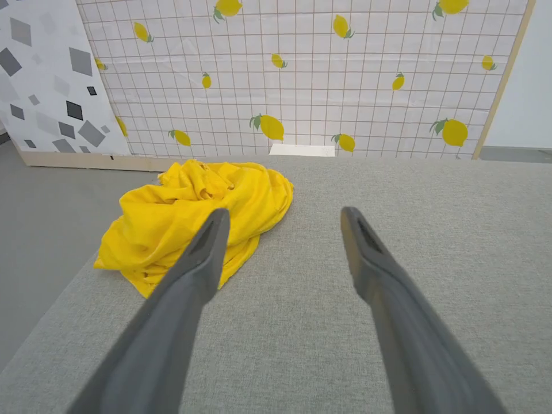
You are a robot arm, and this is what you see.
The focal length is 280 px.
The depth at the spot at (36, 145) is 117 cm.
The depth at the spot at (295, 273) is 28 cm.
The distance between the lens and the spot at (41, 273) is 80 cm.
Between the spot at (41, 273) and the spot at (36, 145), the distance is 69 cm.
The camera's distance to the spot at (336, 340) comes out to 23 cm.
